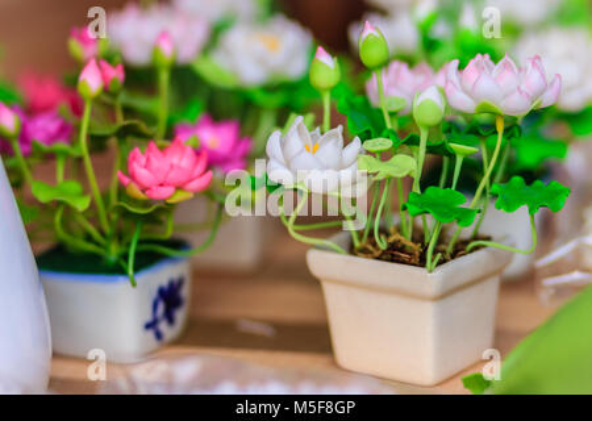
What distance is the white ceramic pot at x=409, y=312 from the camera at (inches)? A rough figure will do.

13

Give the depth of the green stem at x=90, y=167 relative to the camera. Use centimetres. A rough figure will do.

35

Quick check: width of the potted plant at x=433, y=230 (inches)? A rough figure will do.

3

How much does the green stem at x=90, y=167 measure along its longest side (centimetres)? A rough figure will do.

4

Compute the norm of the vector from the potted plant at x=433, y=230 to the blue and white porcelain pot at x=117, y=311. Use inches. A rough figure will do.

4

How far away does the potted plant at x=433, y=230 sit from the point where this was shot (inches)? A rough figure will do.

13

